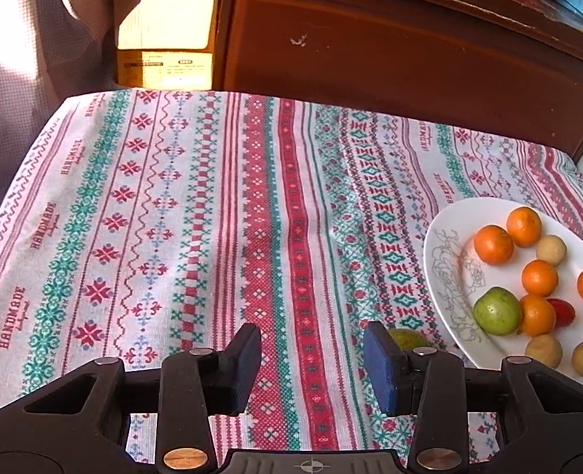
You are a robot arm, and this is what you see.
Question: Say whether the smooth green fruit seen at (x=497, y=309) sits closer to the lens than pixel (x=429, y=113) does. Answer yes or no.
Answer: yes

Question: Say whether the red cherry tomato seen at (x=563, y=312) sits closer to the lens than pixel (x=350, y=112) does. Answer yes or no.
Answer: yes

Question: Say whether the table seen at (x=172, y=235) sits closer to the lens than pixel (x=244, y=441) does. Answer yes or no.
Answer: no

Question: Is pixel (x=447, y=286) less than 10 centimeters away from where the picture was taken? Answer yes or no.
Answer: no

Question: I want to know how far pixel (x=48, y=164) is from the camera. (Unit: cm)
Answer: roughly 29.5 centimeters

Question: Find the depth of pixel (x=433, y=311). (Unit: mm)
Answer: roughly 274 millimeters

